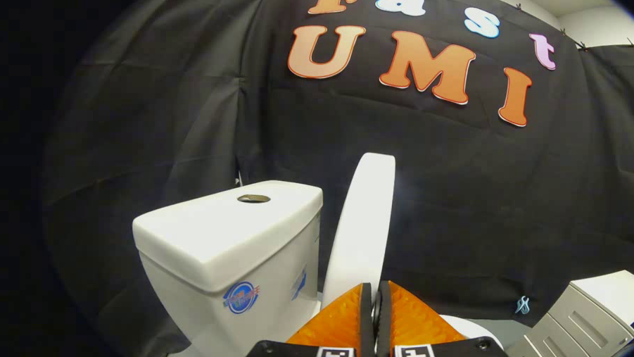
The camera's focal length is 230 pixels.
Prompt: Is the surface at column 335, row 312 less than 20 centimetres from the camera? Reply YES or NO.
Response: YES

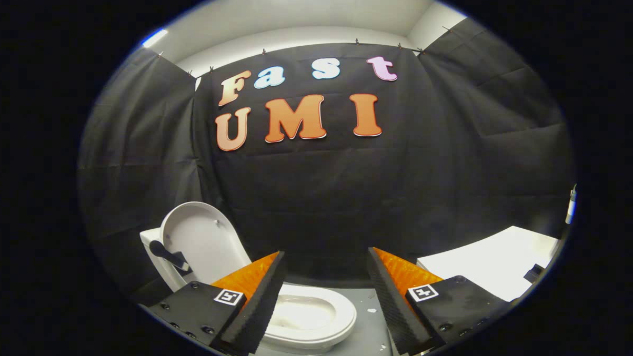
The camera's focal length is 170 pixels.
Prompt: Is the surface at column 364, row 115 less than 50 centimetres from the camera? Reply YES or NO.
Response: NO

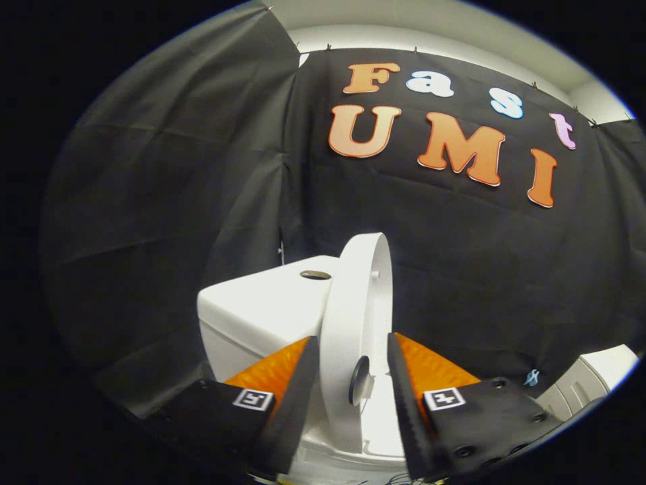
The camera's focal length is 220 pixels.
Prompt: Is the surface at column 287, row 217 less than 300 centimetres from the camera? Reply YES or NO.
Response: YES

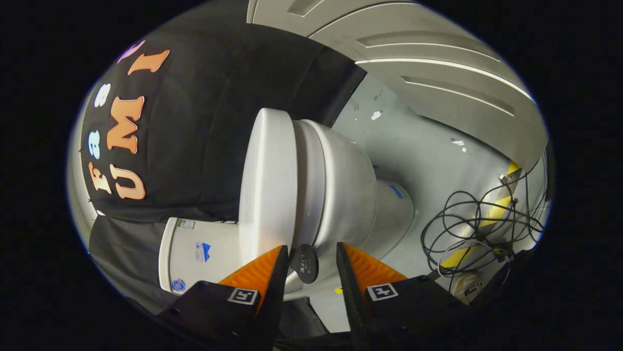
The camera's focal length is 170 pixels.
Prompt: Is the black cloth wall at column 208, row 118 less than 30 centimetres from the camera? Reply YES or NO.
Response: NO

